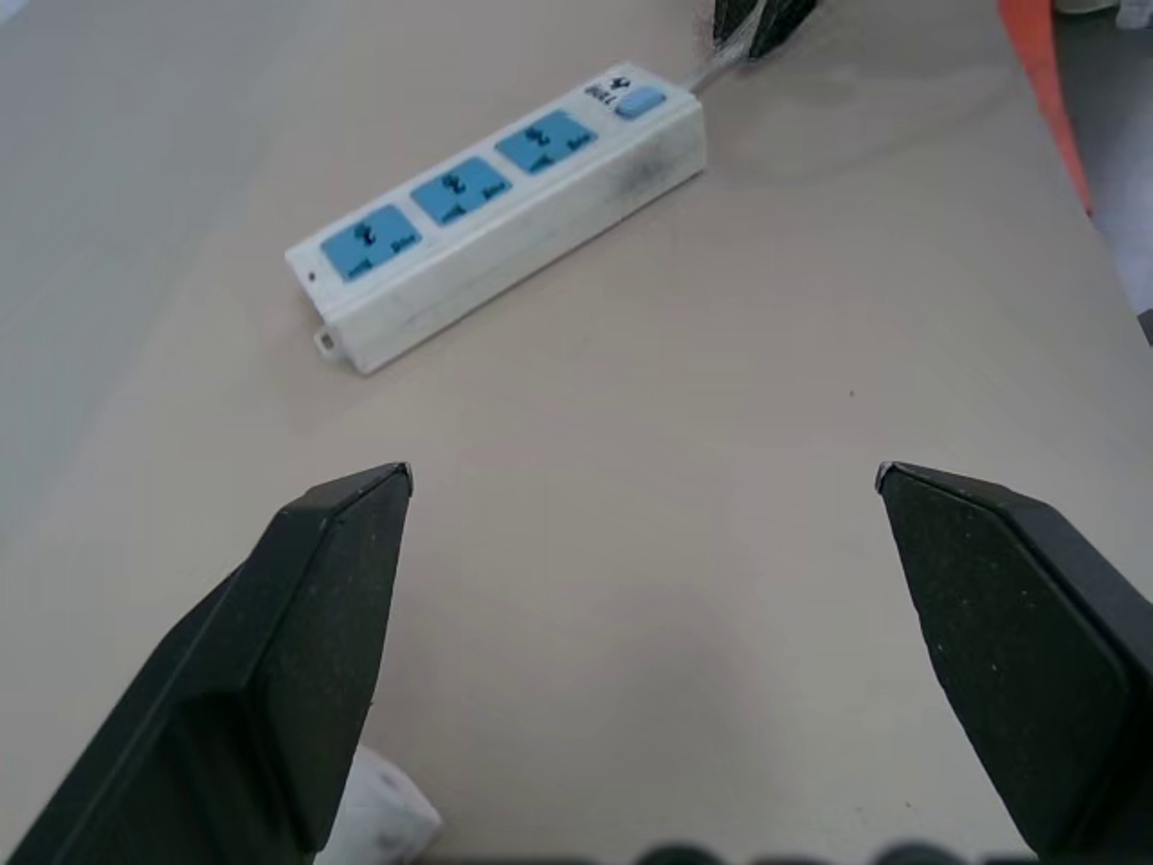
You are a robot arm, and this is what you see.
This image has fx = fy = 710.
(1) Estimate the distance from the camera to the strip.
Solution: Maybe 26.4 cm.
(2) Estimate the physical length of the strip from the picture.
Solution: close to 17.1 cm
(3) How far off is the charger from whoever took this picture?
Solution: About 16.5 cm from the camera.
